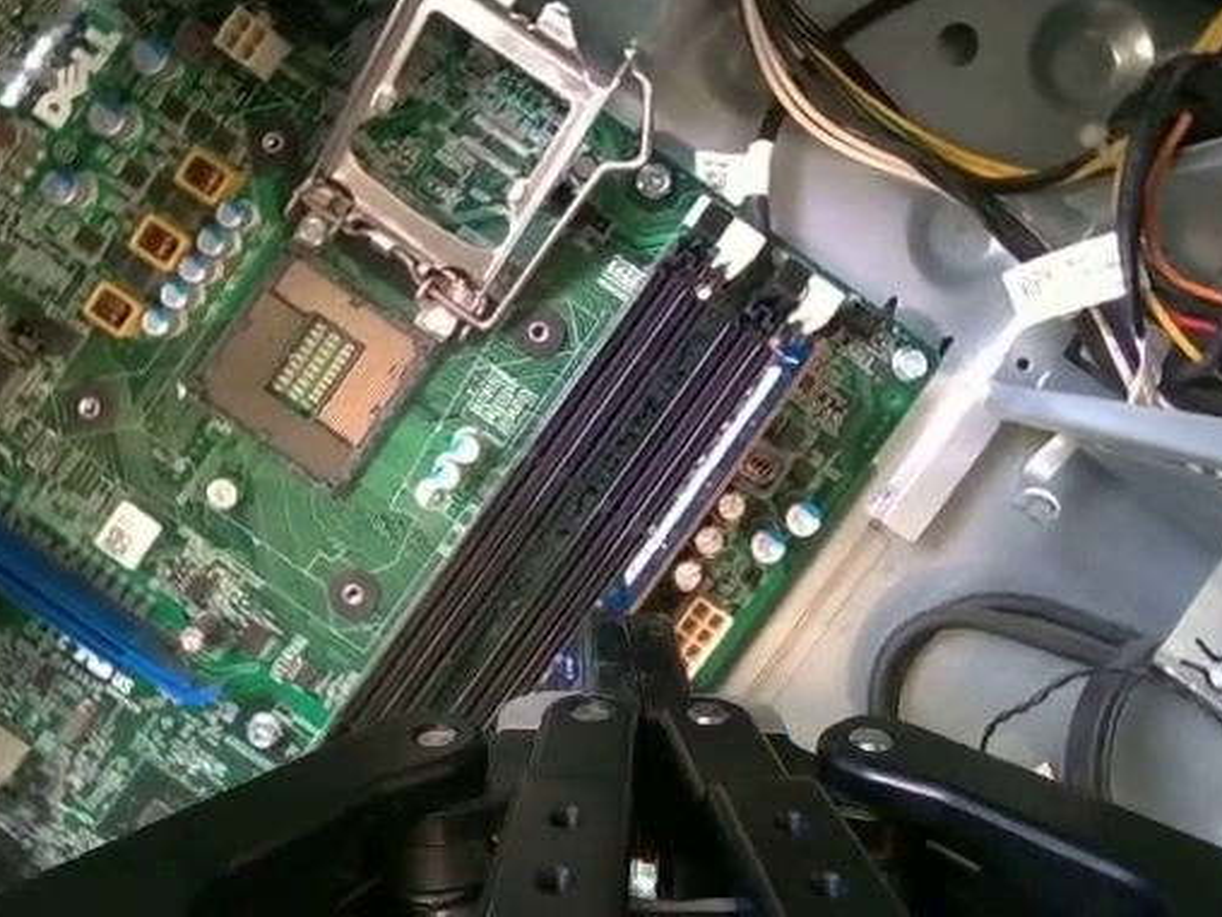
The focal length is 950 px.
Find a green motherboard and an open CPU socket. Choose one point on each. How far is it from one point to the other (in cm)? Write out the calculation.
Green motherboard: at (393, 484), depth ~ 22.0 cm
Open CPU socket: at (309, 364), depth ~ 21.8 cm
Gap in the image plane ~ 3.4 cm
Depth gap = 22.0 - 21.8 = 0.2 cm
Straight-line distance = sqrt(gap in the image plane**2 + depth gap**2) = sqrt(3.4**2 + 0.2**2) = 3.4 cm
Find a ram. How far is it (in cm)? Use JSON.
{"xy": [737, 434], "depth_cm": 20.7}
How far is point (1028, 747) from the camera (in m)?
0.234
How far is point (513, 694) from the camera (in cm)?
21.6
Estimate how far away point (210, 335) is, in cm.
21.8
